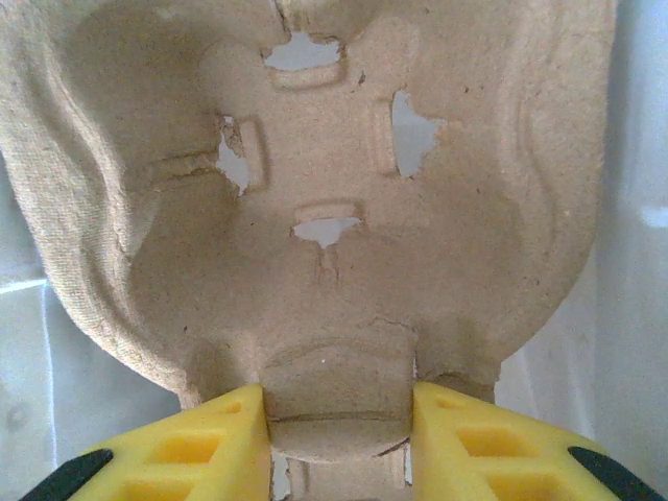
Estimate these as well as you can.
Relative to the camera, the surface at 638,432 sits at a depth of twenty-eight centimetres.
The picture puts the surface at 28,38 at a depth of six centimetres.
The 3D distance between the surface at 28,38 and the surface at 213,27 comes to three centimetres.
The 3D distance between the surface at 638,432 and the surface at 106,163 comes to thirty-six centimetres.
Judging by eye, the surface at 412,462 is eight centimetres from the camera.
